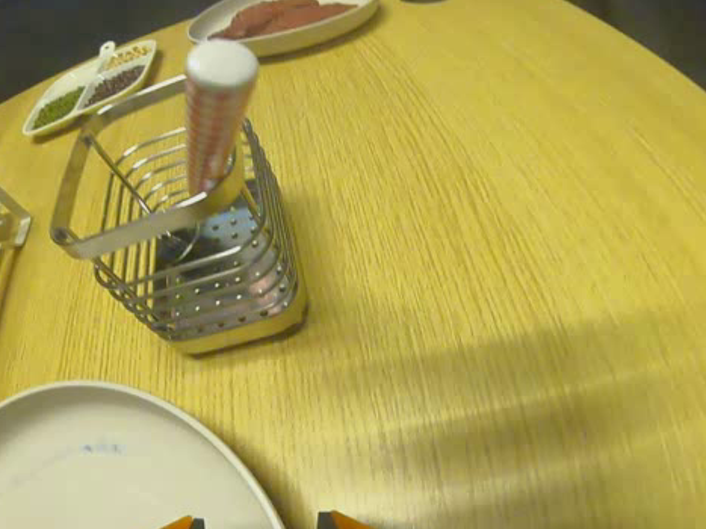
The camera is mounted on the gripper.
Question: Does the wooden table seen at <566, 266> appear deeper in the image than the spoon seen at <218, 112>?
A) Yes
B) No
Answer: A

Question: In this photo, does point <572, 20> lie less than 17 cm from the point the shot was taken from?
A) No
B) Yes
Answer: A

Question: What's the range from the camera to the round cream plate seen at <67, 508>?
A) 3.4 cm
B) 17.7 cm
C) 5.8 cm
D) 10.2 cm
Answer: B

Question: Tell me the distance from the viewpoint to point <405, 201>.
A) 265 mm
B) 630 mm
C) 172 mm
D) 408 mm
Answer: A

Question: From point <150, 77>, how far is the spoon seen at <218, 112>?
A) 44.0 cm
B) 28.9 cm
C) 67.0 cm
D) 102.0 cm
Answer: A

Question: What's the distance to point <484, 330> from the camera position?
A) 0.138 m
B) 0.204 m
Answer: B

